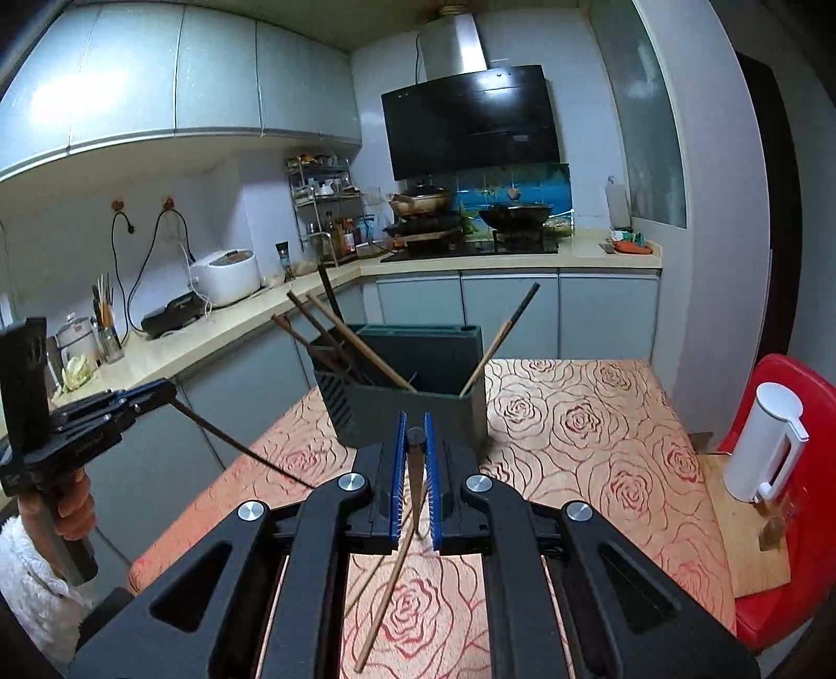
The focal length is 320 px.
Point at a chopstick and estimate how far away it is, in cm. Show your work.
Location: (509, 324)
Edge pixels: (459, 396), (537, 283)
Span in the image = √((537 − 459)² + (396 − 283)²) = 137 px
Actual span ≈ 14.7 cm
Depth = focal length × actual span / span in the image = 320 × 14.7 / 137 = 34.3 cm
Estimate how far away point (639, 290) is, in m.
0.914
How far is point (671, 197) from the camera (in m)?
0.687
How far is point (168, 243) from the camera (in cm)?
107.5
